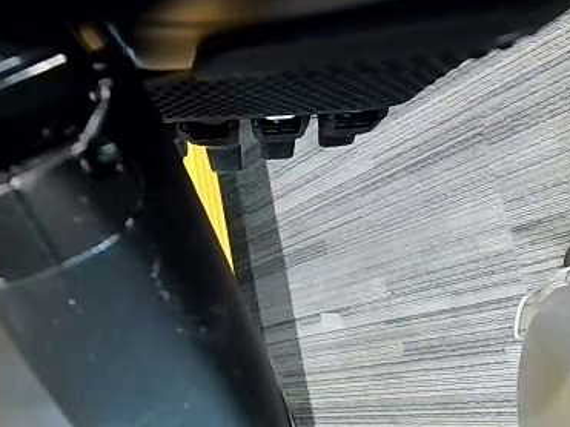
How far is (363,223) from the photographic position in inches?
31.38

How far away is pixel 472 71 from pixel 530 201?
0.20 meters

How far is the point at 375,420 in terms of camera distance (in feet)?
2.43

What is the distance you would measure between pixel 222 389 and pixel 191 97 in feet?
0.16

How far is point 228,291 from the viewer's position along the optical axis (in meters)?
0.08

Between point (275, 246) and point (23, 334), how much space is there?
0.86m

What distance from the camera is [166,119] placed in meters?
0.08

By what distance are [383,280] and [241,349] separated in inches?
27.71

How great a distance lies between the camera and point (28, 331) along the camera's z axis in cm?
5.9

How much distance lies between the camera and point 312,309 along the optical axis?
847 mm

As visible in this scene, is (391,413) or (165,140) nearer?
(165,140)

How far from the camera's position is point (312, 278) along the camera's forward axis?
854 millimetres

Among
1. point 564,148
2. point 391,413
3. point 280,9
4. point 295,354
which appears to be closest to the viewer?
point 280,9

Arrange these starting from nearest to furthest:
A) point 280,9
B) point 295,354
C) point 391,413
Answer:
point 280,9 < point 391,413 < point 295,354

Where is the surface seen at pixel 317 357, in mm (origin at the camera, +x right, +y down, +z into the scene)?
(59, 262, 831)

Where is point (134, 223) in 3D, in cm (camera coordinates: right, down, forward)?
(-2.0, 0.1, 6.0)

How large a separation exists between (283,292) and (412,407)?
0.31 m

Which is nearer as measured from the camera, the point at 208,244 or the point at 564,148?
the point at 208,244

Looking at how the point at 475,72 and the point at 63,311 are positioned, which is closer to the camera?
the point at 63,311

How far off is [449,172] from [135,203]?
0.70m

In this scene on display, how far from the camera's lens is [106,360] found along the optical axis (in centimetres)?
6.4

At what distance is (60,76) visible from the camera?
53mm

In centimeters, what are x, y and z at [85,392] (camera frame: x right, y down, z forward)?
(-3.1, 2.8, 6.6)
